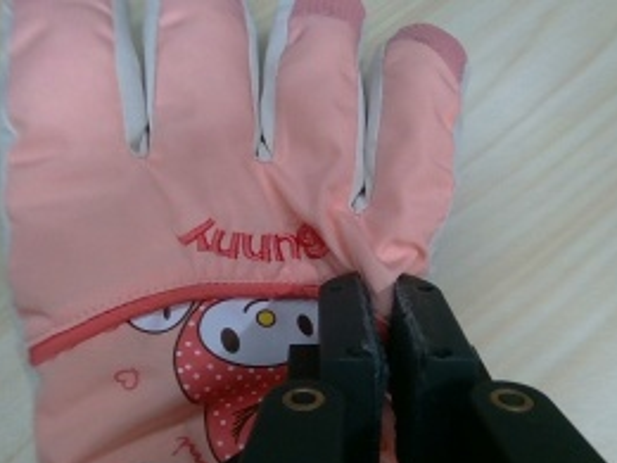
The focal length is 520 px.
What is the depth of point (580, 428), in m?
0.146
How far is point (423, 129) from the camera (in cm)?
13.6
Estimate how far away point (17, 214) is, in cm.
12.1
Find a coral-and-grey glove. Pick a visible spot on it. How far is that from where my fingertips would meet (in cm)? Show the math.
Where the fingertips would meet: at (376, 314), depth: about 11.2 cm
Coral-and-grey glove: at (210, 188), depth: about 13.7 cm
Forward = object depth - fingertip depth = 13.7 - 11.2 = 2.5 cm
Right of the fingertips: about -4.2 cm
Down from the fingertips: about -3.2 cm
Straight-line distance = sqrt(forward^2 + right^2 + down^2) = sqrt(2.5^2 + (-4.2)^2 + (-3.2)^2) = 5.8 cm
